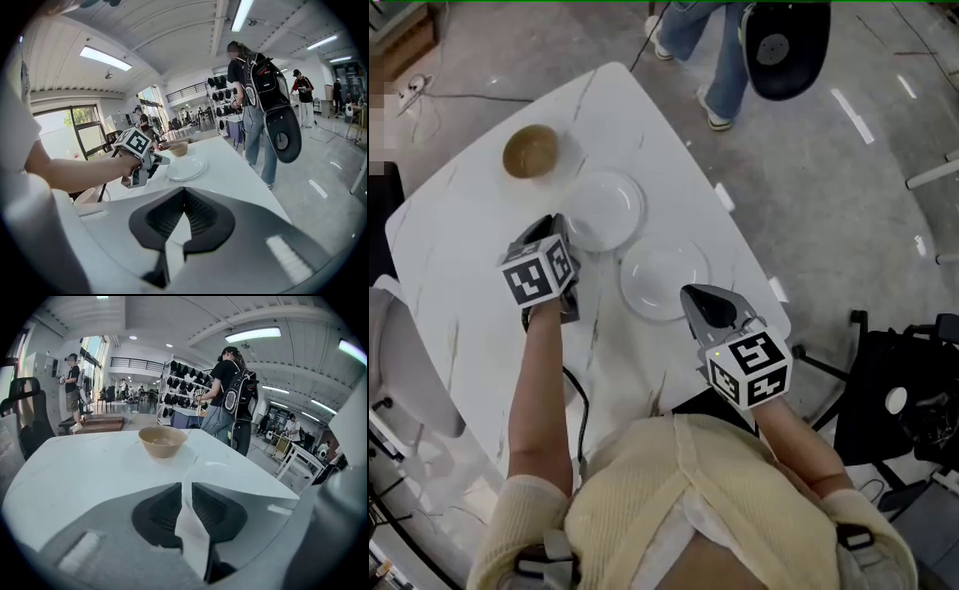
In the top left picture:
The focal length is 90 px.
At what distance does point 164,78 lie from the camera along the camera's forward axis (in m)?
2.656

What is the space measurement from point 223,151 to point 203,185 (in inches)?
7.60

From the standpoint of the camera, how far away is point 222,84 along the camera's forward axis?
1.981m

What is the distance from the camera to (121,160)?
0.671 feet

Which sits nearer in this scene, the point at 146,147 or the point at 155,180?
the point at 146,147

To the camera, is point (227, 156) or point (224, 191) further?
point (227, 156)

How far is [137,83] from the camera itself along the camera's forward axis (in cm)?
268.5

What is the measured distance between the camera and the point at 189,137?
3.256 metres

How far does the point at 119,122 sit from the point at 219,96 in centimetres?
308.2

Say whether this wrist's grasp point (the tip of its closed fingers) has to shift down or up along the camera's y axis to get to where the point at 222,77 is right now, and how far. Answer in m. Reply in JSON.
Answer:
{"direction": "up", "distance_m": 1.844}

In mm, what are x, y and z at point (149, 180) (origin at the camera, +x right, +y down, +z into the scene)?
(-139, 145, 313)

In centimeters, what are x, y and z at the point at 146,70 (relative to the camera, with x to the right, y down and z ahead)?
(-125.3, -239.9, 216.3)

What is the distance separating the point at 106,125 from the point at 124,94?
1.763 metres

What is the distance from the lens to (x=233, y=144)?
6.292 ft

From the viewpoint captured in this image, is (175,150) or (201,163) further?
(175,150)

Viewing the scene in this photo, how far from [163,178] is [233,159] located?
0.259m

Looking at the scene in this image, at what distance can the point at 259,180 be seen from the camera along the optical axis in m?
0.155

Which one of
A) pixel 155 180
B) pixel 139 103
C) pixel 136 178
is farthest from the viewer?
pixel 139 103

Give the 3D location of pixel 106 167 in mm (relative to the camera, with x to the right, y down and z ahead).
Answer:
(-209, 63, 179)

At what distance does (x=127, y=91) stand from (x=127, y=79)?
0.860 meters

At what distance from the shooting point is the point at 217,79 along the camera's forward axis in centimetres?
191.1

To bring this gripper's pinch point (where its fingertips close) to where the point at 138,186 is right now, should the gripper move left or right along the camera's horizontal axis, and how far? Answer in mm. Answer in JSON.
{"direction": "left", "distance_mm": 122}

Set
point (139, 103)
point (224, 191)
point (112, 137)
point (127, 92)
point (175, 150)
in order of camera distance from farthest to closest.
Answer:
1. point (139, 103)
2. point (127, 92)
3. point (112, 137)
4. point (175, 150)
5. point (224, 191)

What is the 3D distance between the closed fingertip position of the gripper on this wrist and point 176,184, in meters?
0.165

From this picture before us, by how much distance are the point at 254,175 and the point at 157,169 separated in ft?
1.225

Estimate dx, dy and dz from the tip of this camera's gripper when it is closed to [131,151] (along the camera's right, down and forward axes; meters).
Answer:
(-0.130, -0.034, 0.095)

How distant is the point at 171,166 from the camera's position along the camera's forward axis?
0.352m
